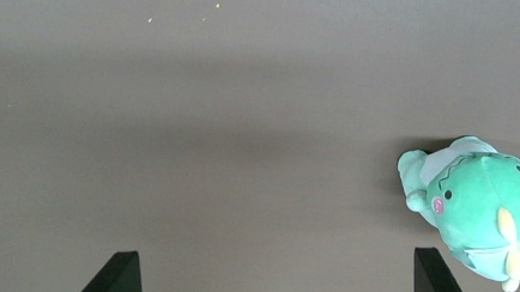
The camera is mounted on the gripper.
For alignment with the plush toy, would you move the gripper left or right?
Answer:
right
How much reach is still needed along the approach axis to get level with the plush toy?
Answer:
22.2 centimetres
